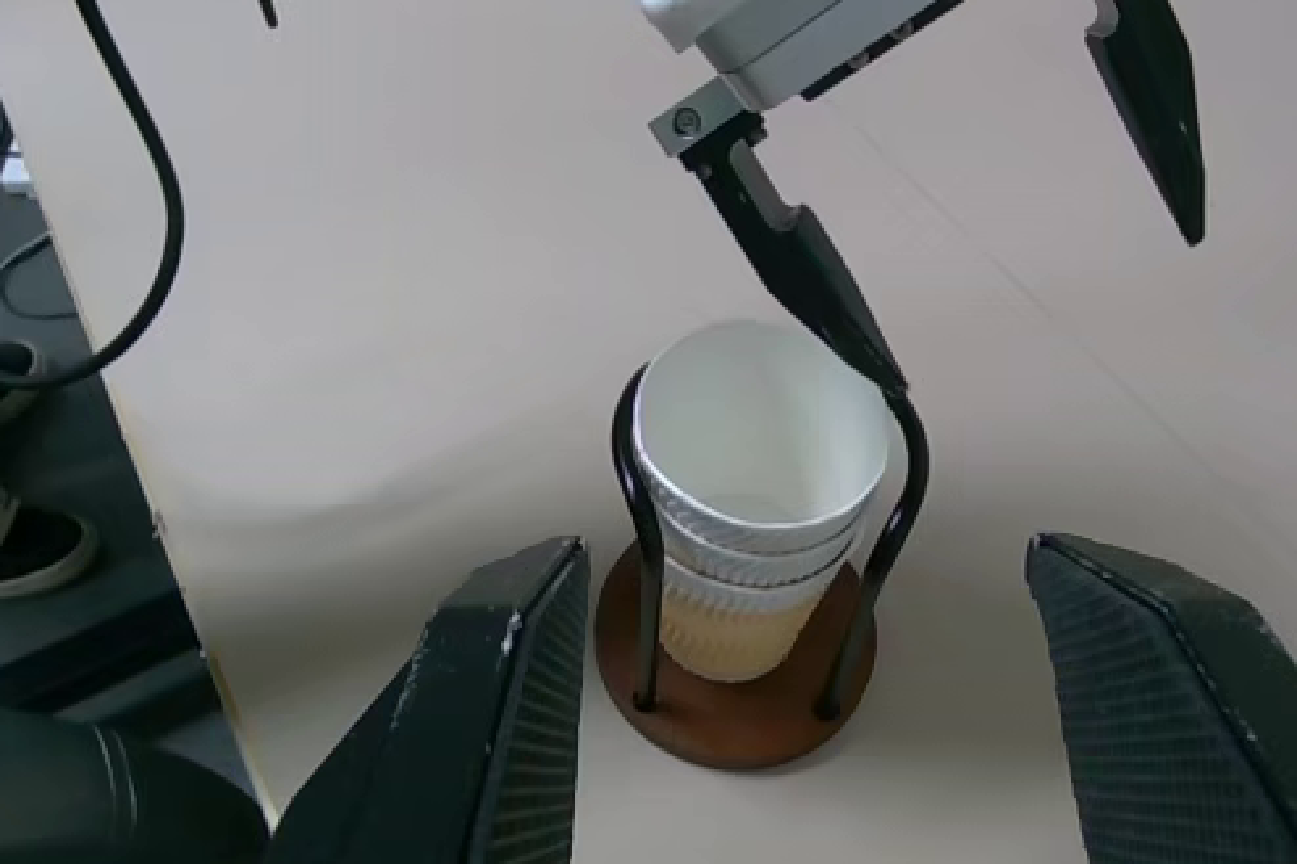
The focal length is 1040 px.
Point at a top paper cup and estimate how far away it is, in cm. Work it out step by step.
Position in the image: (757, 434)
Edges: (636, 437), (888, 437)
Apparent size = 888 - 636 = 252 px
True size ~ 6.9 cm
Depth = focal length * true size / apparent size = 1040 * 6.9 / 252 = 28.5 cm
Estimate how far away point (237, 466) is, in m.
0.42
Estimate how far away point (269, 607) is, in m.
0.38
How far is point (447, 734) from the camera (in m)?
0.07
